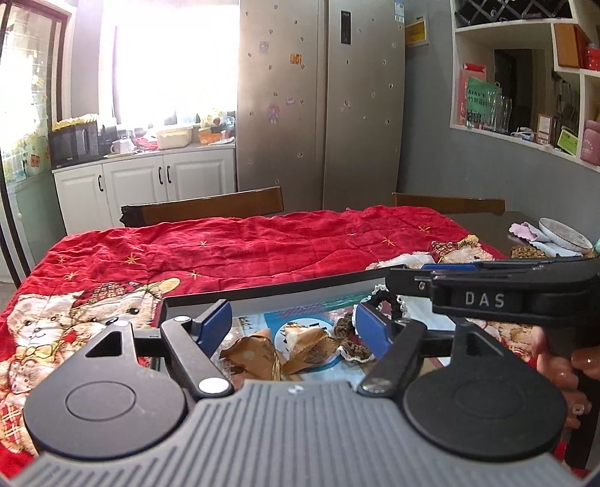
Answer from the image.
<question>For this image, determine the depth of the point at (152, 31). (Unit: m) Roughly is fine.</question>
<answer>1.52 m</answer>
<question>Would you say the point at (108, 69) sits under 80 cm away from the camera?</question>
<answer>no</answer>
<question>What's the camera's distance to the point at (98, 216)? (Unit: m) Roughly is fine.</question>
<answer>1.59 m</answer>
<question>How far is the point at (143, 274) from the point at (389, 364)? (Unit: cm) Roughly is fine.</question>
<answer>42 cm</answer>
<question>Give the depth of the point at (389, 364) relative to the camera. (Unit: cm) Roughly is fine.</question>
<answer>7 cm</answer>
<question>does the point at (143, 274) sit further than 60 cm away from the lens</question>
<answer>no</answer>
